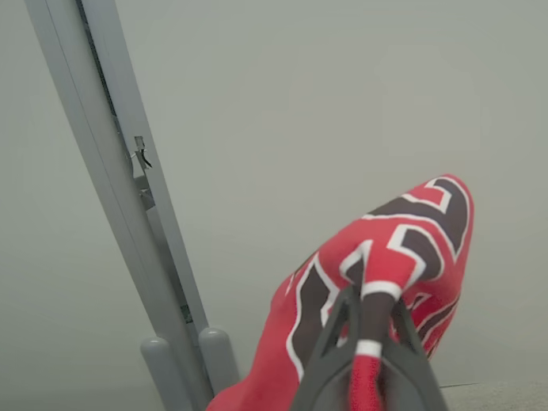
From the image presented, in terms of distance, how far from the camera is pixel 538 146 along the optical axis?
0.392 metres

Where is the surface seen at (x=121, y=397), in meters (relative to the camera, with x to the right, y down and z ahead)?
(-0.227, 0.288, 0.610)

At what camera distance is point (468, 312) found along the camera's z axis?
1.574ft

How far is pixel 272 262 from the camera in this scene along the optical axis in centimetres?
50.4

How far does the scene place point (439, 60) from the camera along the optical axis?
1.269 ft

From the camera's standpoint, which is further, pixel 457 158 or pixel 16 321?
pixel 16 321

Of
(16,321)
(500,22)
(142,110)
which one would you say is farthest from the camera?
(16,321)

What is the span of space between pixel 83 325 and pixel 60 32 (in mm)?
351

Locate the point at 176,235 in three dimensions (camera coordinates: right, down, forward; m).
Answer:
(-0.114, 0.038, 0.508)

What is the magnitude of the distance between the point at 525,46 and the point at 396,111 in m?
0.140

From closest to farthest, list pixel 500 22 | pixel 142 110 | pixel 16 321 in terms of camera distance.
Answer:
pixel 500 22
pixel 142 110
pixel 16 321

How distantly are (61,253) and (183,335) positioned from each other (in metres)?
0.175

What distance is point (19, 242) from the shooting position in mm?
533

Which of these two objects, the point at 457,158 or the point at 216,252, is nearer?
the point at 457,158

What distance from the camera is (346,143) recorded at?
0.433m

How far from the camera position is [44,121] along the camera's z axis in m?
0.476

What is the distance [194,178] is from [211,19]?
16.1 centimetres

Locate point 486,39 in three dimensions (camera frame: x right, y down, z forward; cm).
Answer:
(20.5, -16.5, 37.1)

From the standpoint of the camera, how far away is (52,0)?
0.435 metres

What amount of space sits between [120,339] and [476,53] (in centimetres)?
56.0

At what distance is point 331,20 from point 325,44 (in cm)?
2.1

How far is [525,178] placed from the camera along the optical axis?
40.6cm
